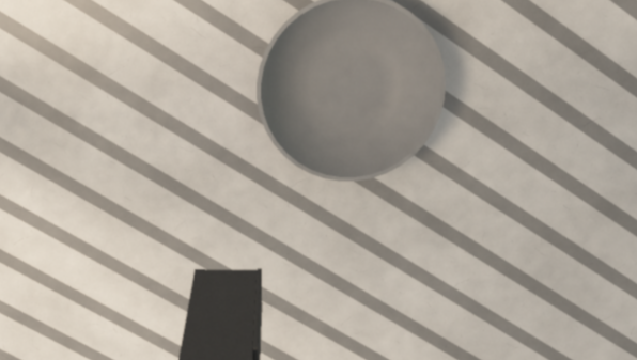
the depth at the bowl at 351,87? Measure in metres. Around 0.420 metres.
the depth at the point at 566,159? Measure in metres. Around 0.456 metres.
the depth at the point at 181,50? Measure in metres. Around 0.406 metres.
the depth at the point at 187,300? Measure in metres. Around 0.470 metres.
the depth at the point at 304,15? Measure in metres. Around 0.375 metres.
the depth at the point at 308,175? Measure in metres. Around 0.444 metres.
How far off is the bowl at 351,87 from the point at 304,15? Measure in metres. Around 0.070 metres.
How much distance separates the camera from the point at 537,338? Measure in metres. Around 0.506 metres.
